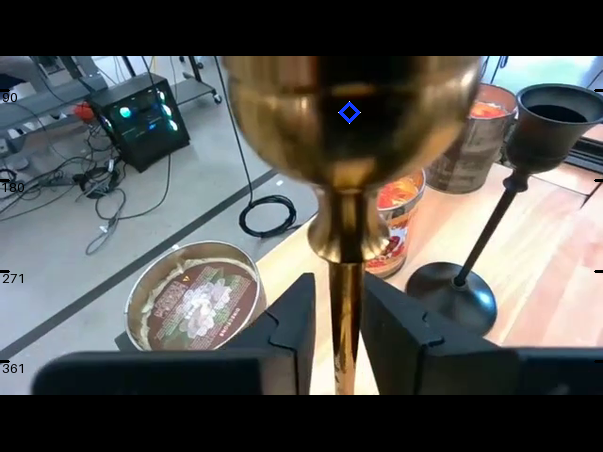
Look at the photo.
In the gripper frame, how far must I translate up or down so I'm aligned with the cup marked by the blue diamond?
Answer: 5.6 centimeters up.
